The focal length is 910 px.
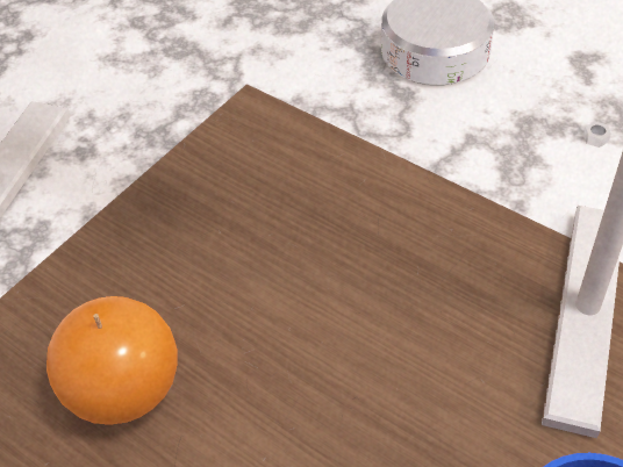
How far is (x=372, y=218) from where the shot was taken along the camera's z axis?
0.60m

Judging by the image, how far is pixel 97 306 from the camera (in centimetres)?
48.6

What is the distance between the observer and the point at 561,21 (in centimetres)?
72.8

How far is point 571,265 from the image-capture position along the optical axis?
1.812 feet

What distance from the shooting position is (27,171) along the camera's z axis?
63.1 cm

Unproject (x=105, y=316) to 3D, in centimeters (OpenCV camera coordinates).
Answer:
(-10.8, 4.4, 47.9)

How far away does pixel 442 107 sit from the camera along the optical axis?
66.8cm

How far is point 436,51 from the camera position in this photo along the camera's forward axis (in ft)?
2.16

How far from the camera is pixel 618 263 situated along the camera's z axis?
55.4 cm

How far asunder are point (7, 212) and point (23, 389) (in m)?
0.15

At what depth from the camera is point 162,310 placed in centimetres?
55.8

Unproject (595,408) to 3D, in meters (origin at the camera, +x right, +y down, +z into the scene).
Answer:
(0.154, 0.095, 0.489)

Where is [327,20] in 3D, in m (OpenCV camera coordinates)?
(0.013, -0.175, 0.741)
